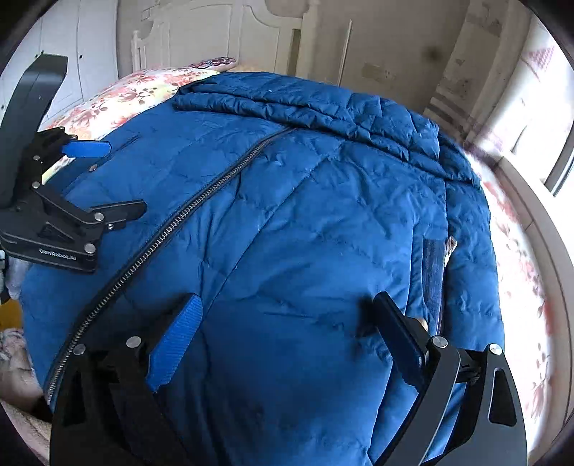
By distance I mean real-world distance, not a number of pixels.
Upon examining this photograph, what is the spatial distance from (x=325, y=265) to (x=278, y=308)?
41 mm

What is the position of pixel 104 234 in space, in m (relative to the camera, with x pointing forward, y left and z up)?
(0.127, 0.141, 0.003)

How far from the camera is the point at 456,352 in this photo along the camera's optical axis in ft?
0.19

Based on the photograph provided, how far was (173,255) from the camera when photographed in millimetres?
127

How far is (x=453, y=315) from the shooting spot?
0.392ft

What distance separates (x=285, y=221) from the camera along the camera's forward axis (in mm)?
156

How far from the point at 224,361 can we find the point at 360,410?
7.1cm

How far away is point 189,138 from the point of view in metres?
0.22

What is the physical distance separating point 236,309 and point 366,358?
0.239ft

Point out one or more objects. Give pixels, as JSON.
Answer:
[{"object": "white headboard", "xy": [215, 32]}]

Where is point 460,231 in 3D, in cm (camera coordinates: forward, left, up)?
(17.9, -17.5, 0.7)

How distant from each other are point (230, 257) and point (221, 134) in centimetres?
17.2

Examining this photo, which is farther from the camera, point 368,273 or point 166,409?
point 368,273

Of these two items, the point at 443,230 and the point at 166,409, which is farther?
the point at 443,230

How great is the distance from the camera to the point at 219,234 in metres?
0.14

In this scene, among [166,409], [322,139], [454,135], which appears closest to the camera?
[166,409]

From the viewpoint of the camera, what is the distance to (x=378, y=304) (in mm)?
107

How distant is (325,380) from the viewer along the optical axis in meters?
0.09
